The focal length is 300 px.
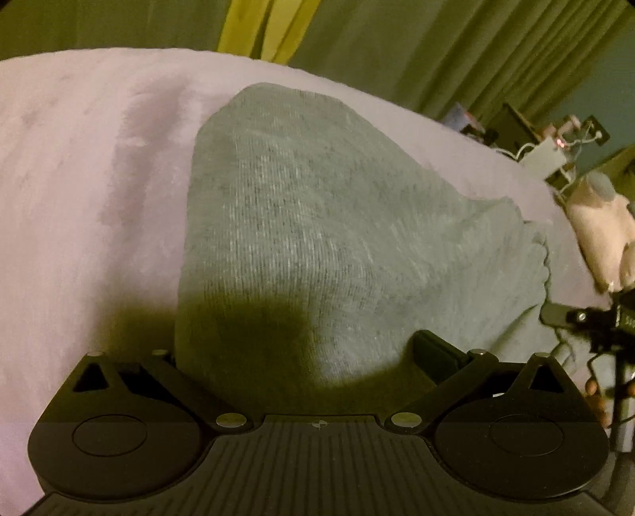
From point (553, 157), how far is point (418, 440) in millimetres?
1276

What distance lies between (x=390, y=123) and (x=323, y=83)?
97 millimetres

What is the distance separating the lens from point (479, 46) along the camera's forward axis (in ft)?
2.478

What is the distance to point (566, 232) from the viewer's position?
1.576 ft

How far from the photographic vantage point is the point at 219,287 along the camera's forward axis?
0.099m

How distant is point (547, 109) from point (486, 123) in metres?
0.404

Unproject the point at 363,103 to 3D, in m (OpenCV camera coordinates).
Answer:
(0.056, -0.205, 0.332)

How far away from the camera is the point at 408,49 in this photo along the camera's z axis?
812 millimetres

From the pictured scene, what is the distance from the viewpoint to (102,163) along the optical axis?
13.6 centimetres

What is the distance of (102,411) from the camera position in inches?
2.11

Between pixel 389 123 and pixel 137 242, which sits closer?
pixel 137 242

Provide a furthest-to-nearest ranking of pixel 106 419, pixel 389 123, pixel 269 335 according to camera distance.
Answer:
pixel 389 123, pixel 269 335, pixel 106 419

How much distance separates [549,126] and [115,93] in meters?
1.539

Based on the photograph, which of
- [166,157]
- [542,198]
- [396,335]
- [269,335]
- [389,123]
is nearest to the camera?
[269,335]

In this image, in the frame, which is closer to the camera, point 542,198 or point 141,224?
point 141,224

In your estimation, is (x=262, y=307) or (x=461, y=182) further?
(x=461, y=182)

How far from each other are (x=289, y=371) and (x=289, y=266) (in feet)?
0.124

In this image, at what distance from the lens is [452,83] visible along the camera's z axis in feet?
2.917

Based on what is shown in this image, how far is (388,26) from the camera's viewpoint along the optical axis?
733mm

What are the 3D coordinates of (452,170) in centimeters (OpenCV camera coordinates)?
(16.9, -12.3, 33.9)

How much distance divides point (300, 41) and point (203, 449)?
104.3 centimetres

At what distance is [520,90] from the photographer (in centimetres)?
95.0

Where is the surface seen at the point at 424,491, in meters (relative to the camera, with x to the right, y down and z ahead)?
(0.019, 0.040, 0.040)
